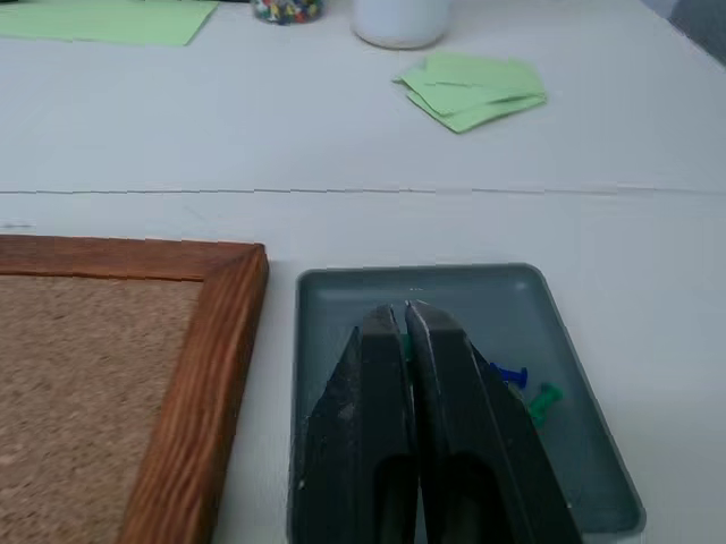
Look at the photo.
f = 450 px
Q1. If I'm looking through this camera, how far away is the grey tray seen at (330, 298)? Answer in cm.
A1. Approx. 17.2 cm.

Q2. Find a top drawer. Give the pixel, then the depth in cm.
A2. This photo doesn't show any top drawer.

